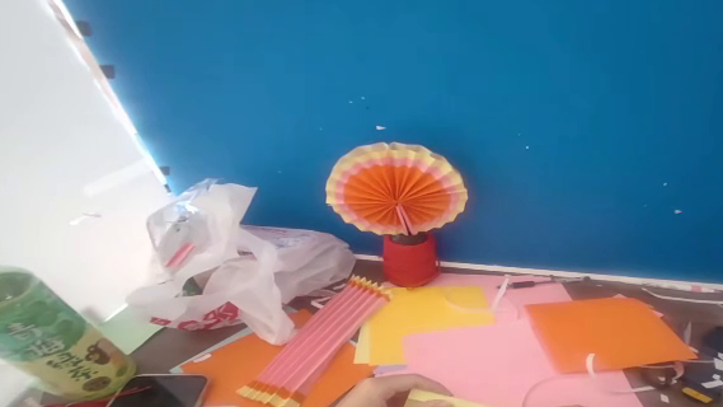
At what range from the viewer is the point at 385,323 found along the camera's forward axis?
1.475 feet

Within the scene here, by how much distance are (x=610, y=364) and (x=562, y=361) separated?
2.03 inches

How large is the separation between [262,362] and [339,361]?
0.08 metres

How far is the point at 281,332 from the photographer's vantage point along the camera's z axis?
41.9cm

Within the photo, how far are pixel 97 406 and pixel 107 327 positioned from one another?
133 mm

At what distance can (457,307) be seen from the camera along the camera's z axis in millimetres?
464

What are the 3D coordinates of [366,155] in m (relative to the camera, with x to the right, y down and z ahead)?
(0.007, -0.060, 0.413)

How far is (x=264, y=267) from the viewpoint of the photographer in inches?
15.83

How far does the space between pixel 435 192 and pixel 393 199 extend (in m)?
0.04

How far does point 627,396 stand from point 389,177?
371 mm

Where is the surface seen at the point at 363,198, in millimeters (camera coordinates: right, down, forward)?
(3, -6, 442)

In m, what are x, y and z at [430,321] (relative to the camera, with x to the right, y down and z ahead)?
(0.079, 0.180, 0.444)

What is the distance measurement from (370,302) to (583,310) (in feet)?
0.86

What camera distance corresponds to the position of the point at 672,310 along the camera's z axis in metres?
0.43

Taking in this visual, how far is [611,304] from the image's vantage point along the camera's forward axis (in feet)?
1.45

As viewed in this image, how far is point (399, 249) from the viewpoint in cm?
49.6

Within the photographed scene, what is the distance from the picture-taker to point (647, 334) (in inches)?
15.00

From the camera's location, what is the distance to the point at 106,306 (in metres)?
0.50
